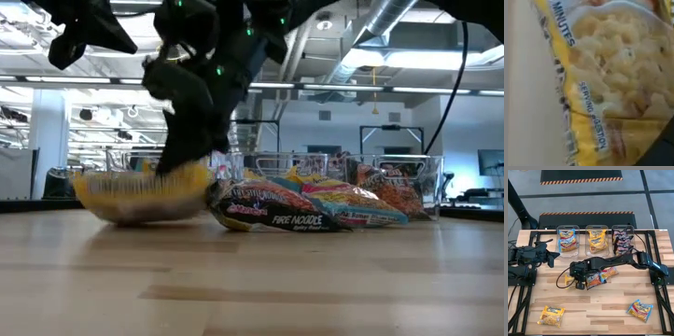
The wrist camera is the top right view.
(1) Judging from the image, how far is the surface at x=583, y=122 from the yellow packet near x=671, y=73? Answer in cm. Roughly is fine. Return JSON.
Solution: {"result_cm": 3}
(2) How far back from the lens is the yellow packet near x=671, y=73? Answer in cm. Roughly is fine. Return JSON.
Solution: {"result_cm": 11}
(3) What's the range from the camera to the surface at x=530, y=143? Answer in cm. Roughly is fine. Return JSON.
Solution: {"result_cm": 18}
(4) how far apart the surface at x=668, y=25 and the surface at x=602, y=24
Answer in cm. Roughly is fine. Return JSON.
Solution: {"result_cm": 2}
(5) Determine whether the surface at x=563, y=36 is positioned at a distance of less than 30 centimetres from the camera. Return JSON.
Solution: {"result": true}
(6) Estimate how far from the lens the surface at x=668, y=25 is. Answer in cm. Roughly is fine. Return JSON.
Solution: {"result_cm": 12}
